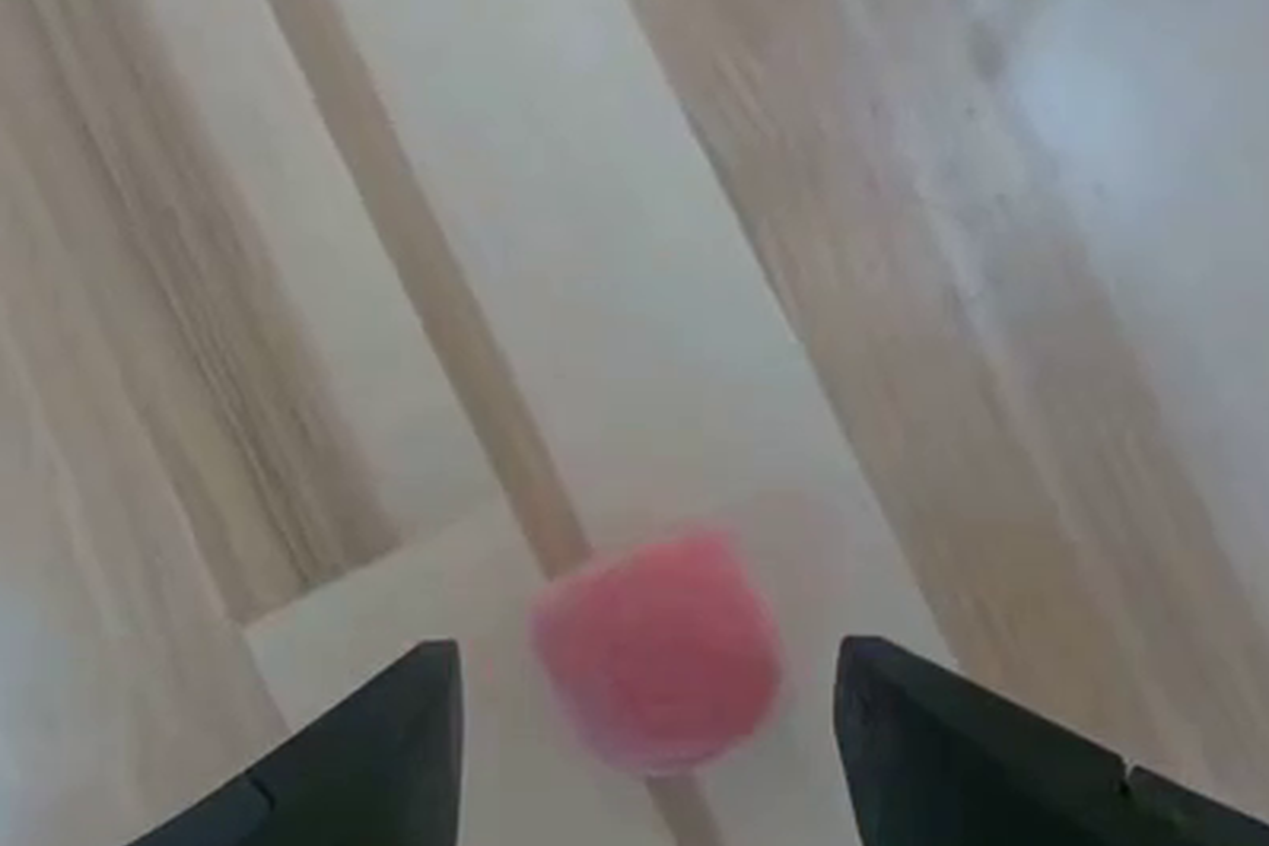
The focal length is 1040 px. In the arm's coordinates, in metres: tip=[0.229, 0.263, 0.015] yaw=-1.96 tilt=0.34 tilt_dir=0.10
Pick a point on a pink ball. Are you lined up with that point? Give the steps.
Pink ball: at (653, 621)
Going straight down, the gripper lands at: (667, 635)
Gap right in the image ≈ -0.002 m
Gap up in the image ≈ 0.001 m
Image right, in the arm's axes = (cos(yaw), sin(yaw)) = (cos(-1.96), sin(-1.96)) = (-0.379, -0.925)
Image up, in the arm's axes = (-sin(yaw), cos(yaw)) = (0.925, -0.379)
Move = gap right × image right + gap up × image up = -0.002 × (-0.379, -0.925) + 0.001 × (0.925, -0.379) = (0.002, 0.001) m
New position = tip + move = (0.229, 0.263) + (0.002, 0.001) = (0.231, 0.264) m
Distance to move = √(0.002² + 0.001²) = 0.002 m
Lined up (within 0.02 m)? 0.002 < 0.02, so yes
